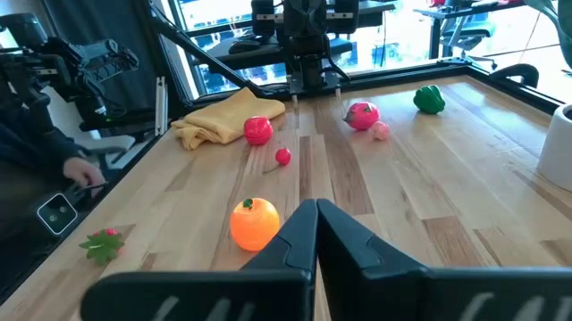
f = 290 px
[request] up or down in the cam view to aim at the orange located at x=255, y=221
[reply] down
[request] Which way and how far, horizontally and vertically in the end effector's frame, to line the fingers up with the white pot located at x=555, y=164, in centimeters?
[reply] right: 29.6, down: 6.3
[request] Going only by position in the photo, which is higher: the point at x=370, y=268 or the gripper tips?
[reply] the gripper tips
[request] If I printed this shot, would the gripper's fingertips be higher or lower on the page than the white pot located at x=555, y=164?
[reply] lower
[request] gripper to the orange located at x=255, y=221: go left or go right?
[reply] left
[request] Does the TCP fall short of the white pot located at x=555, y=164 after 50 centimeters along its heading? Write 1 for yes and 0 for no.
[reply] 0
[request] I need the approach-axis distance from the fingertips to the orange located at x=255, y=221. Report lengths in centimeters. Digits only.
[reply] 16.0
